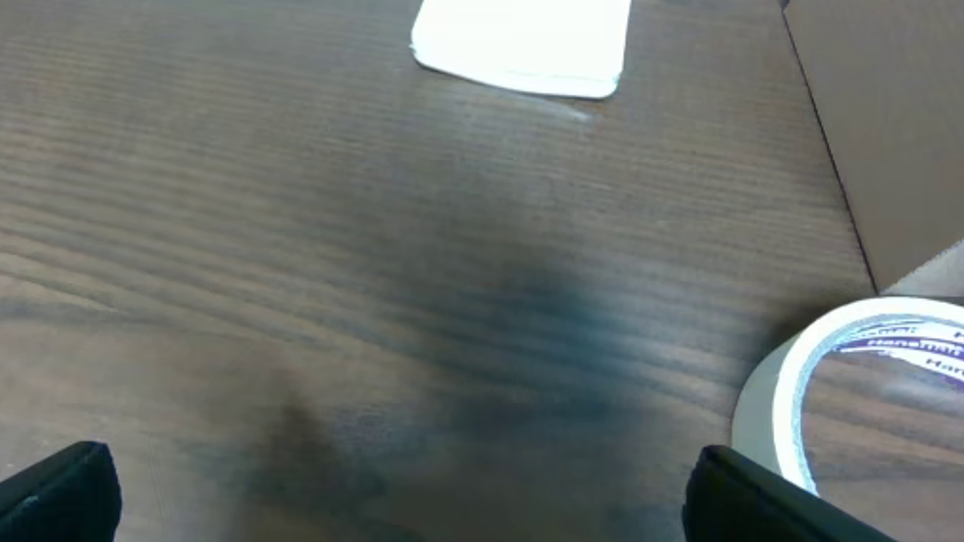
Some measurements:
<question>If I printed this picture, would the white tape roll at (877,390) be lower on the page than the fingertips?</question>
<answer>No.</answer>
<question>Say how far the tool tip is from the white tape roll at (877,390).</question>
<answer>The fingertips are 7 in from the white tape roll at (877,390).</answer>
